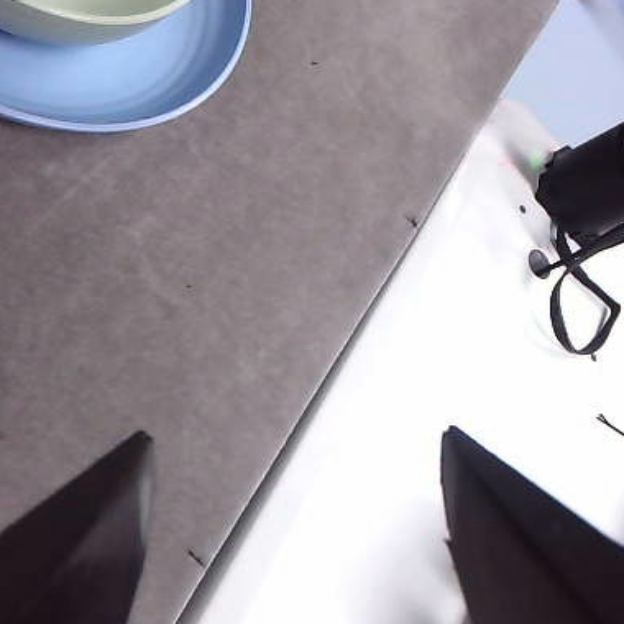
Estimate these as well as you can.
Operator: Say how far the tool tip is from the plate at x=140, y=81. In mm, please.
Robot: 265 millimeters
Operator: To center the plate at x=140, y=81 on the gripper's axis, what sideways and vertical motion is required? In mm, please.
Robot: 75 millimeters to the left, 32 millimeters up
